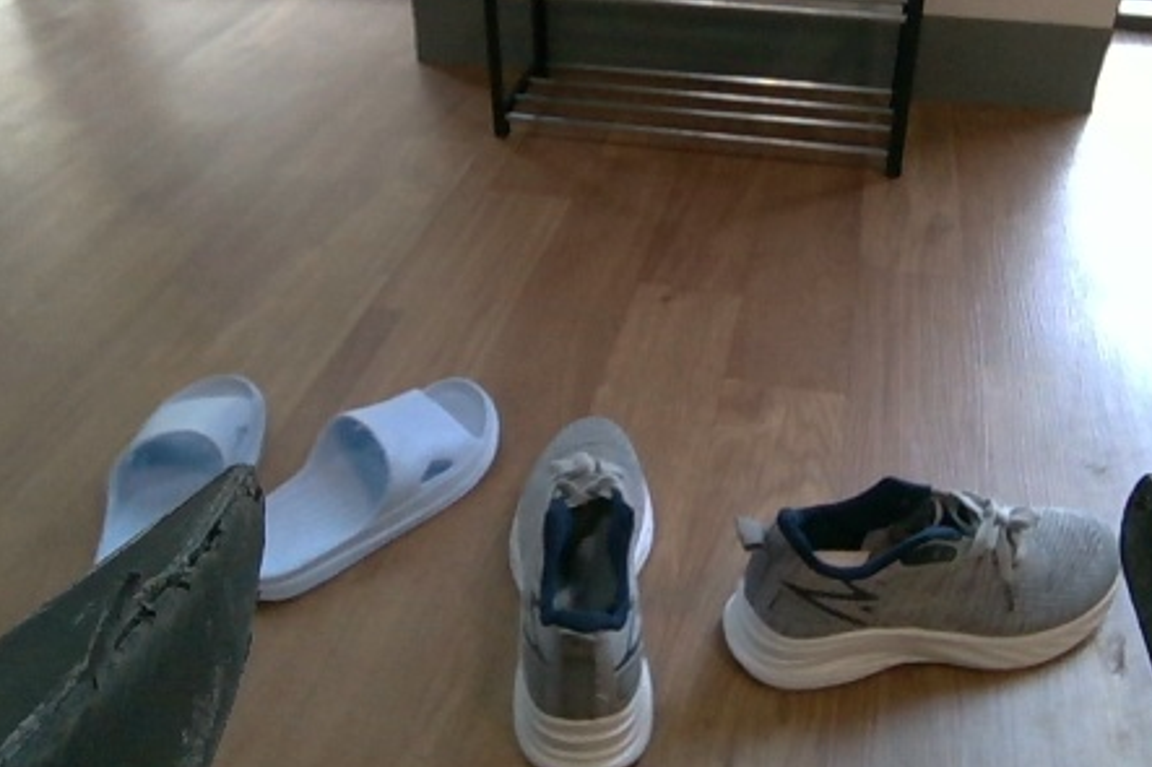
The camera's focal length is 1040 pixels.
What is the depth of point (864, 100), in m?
1.375
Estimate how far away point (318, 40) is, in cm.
157.0
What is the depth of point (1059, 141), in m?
1.265
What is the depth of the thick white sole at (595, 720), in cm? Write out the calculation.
Real size ≈ 7.9 cm
Opposite edges: (515, 724), (650, 718)
Size in the image = √((650 − 515)² + (724 − 718)²) = 135 px
Distance = focal length × real size ÷ size in the image = 1040 × 7.9 ÷ 135 = 60.9 cm
